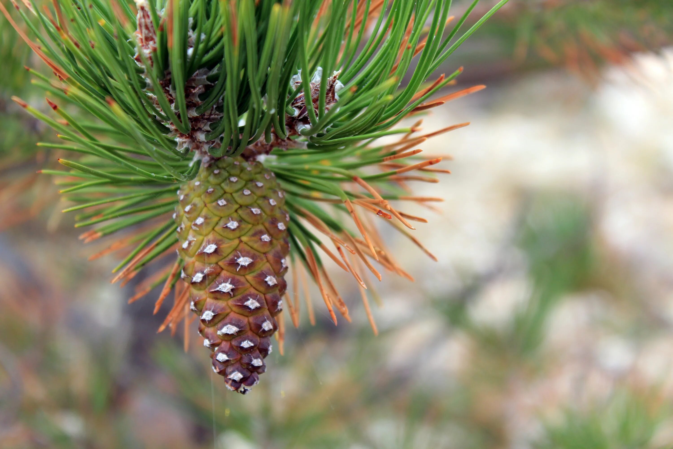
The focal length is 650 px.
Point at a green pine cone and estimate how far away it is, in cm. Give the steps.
Position in the image: (233, 262)
Edge pixels: (229, 159), (243, 393)
Apparent size = sqrt((243 - 229)^2 + (393 - 159)^2) = 234 px
Real size: about 7.8 cm
Distance from the camera = focal length * real size / apparent size = 650 * 7.8 / 234 = 21.7 cm
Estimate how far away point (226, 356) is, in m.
0.21
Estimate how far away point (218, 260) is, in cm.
21.5
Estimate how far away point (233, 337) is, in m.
0.21
